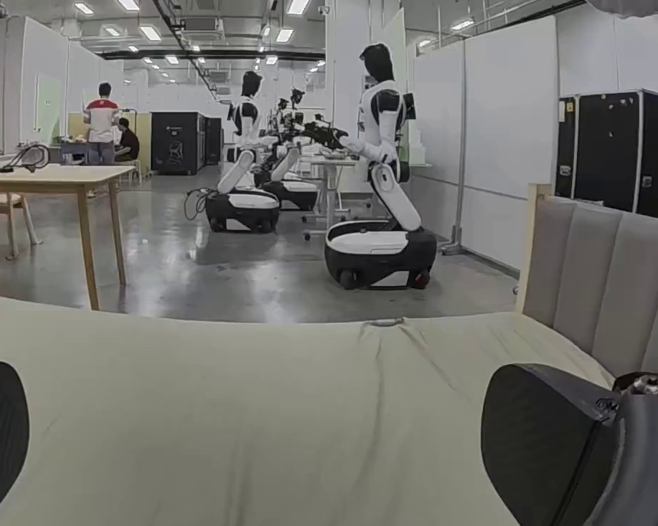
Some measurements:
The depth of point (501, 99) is 267.6 cm.
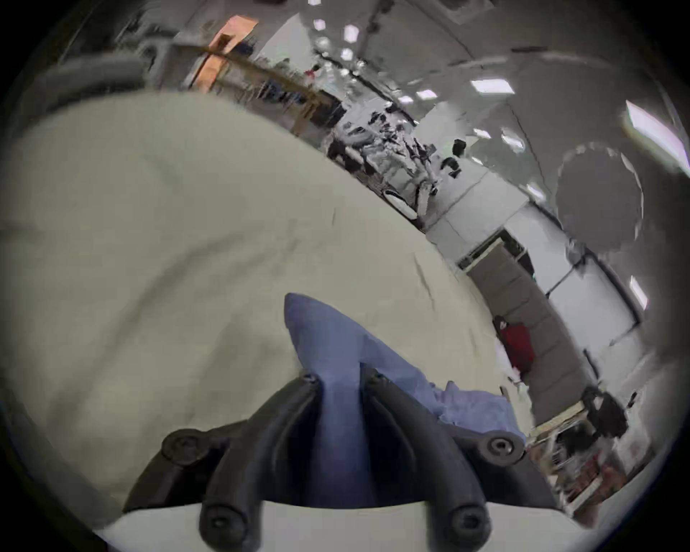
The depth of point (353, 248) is 39.9 cm.
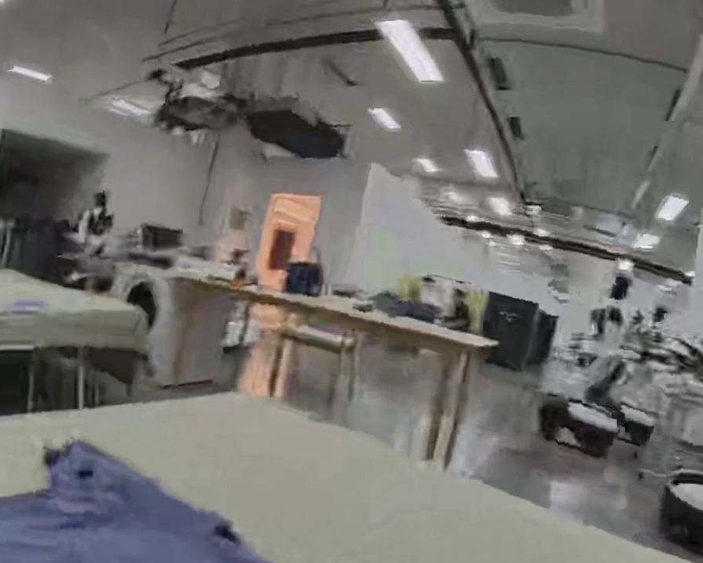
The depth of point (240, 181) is 795.3 cm.
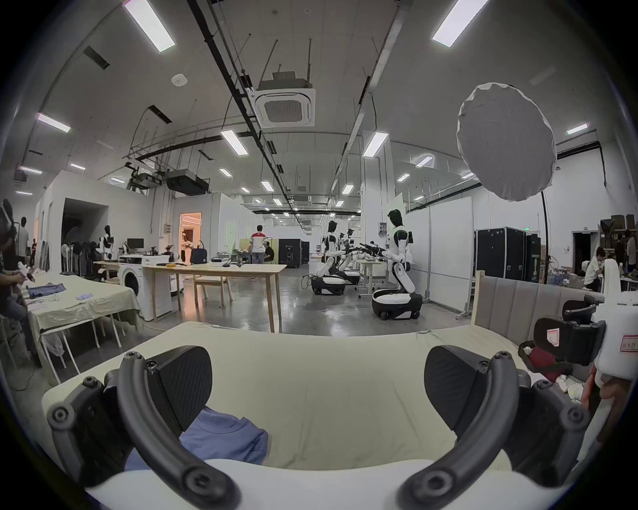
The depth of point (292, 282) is 521.6 cm.
